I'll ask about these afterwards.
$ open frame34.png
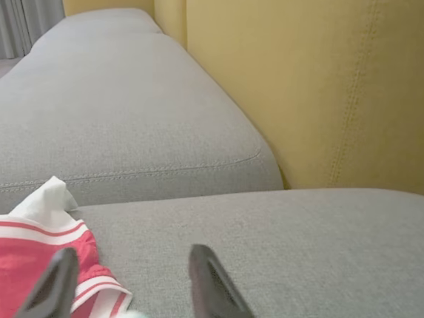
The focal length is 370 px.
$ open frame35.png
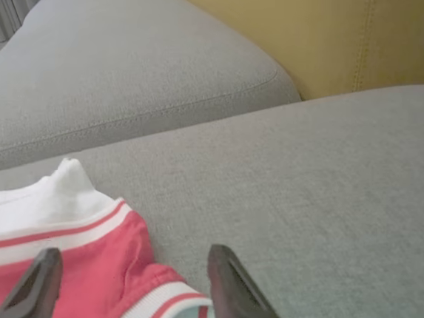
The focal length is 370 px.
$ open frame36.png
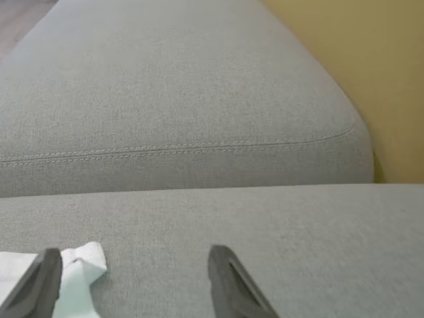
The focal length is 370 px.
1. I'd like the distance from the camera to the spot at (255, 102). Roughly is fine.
About 46 cm.
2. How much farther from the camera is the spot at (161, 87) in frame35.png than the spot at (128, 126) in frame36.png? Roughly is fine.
7 cm.
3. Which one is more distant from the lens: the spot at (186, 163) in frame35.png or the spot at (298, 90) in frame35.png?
The spot at (298, 90) in frame35.png.
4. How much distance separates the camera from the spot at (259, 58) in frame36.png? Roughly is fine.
About 56 cm.
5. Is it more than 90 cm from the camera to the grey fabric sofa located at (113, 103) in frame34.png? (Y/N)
N.
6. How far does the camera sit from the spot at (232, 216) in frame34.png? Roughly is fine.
About 31 cm.
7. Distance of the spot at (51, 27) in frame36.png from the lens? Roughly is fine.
About 74 cm.
